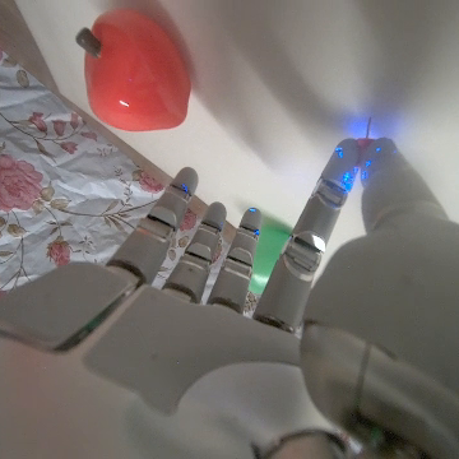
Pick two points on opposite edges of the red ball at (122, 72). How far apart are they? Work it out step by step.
Real size ≈ 5.3 cm
Endpoints: (85, 80), (184, 61)
Size in pixels = √((184 − 85)² + (80 − 61)²) = 101 px
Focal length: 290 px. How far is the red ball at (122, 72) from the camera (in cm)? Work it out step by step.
Distance from the camera = focal length × real size ÷ size in pixels = 290 × 5.3 ÷ 101 = 15.2 cm
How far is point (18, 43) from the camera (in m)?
0.358
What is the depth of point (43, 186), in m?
0.455
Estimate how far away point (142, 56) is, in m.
0.143
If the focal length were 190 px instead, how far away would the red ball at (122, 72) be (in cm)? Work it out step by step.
Distance from the camera = focal length × real size ÷ size in pixels = 190 × 5.3 ÷ 101 = 10.0 cm
